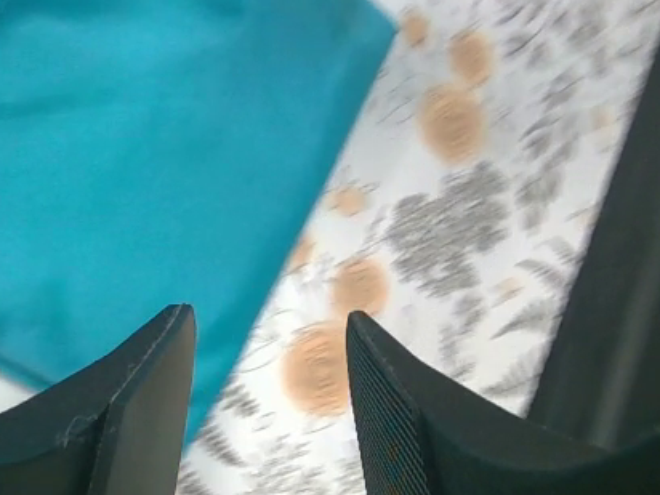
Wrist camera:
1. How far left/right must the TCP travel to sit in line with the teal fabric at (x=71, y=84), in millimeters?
Close to 76 millimeters to the left.
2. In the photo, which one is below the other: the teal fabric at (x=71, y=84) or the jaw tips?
The jaw tips appear below the teal fabric at (x=71, y=84) in the photo.
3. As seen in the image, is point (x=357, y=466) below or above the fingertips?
Point (x=357, y=466) appears below the fingertips in the image.
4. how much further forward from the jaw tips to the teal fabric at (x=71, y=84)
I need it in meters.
About 0.121 meters, forward only.
